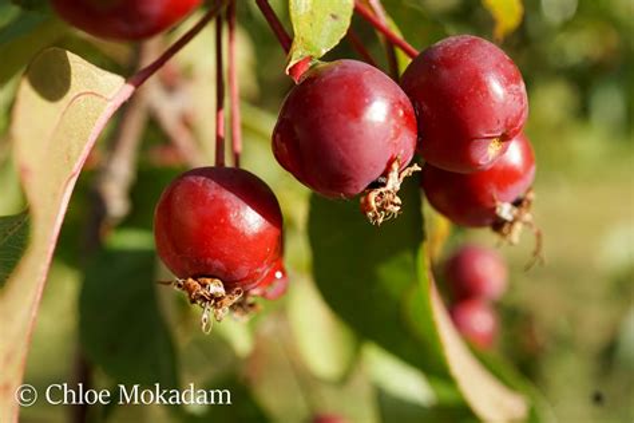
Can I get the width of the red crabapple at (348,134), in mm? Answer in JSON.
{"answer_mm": 24}
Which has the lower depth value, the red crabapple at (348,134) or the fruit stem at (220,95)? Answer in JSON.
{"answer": "red crabapple"}
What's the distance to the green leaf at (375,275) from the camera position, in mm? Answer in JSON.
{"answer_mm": 282}
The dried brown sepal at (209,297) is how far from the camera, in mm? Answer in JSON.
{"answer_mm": 225}
